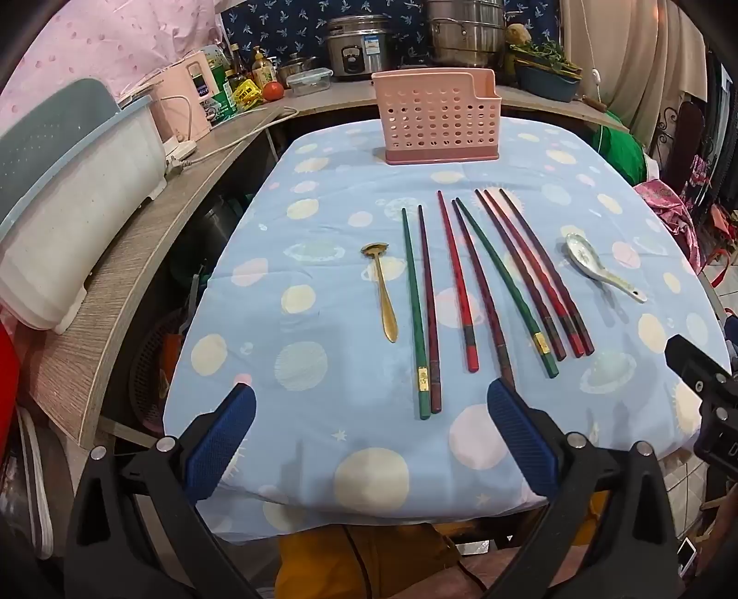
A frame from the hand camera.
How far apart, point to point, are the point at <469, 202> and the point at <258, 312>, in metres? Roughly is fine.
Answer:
0.27
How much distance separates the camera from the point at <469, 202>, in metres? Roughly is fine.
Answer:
0.32
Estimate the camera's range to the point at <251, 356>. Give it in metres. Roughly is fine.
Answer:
0.24
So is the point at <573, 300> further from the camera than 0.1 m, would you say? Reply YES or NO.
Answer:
YES
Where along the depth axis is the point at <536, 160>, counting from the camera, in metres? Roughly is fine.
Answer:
0.37
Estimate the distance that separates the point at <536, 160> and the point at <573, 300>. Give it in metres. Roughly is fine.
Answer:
0.29
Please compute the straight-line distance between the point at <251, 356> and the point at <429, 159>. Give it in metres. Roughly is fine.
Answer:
0.37
